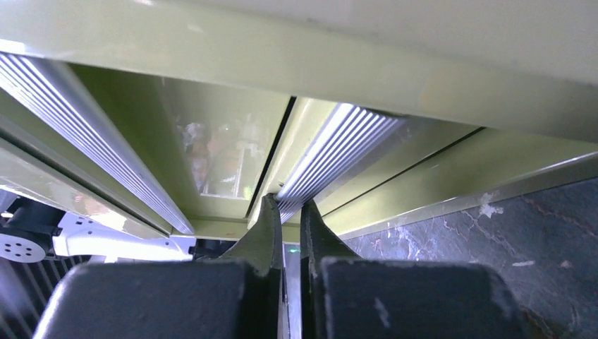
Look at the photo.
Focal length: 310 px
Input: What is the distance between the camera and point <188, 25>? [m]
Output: 0.038 meters from the camera.
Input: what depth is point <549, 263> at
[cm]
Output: The camera is 9.0 centimeters from point <549, 263>.
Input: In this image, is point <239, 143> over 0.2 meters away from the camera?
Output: No.
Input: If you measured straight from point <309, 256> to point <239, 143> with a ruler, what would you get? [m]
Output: About 0.057 meters.
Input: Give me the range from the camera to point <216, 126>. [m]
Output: The depth is 0.106 meters.
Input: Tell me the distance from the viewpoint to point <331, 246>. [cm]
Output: Point <331, 246> sits about 8.7 centimeters away.
